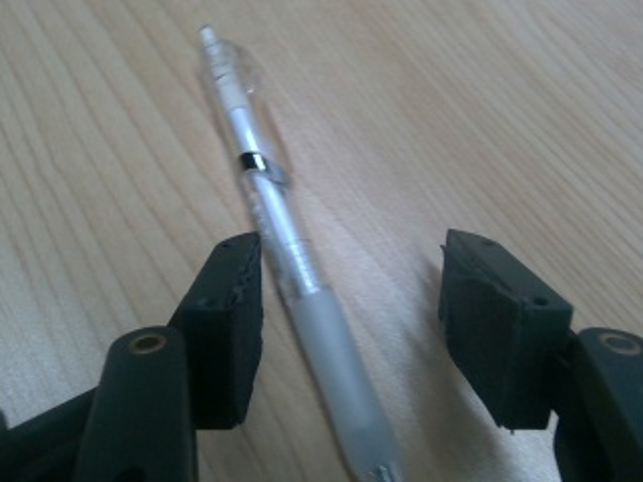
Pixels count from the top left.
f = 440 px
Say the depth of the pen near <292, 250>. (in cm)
11
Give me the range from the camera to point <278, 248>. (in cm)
11
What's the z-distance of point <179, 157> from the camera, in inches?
5
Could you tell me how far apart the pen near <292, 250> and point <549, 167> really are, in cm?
8
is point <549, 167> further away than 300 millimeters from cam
no
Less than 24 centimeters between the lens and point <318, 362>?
yes
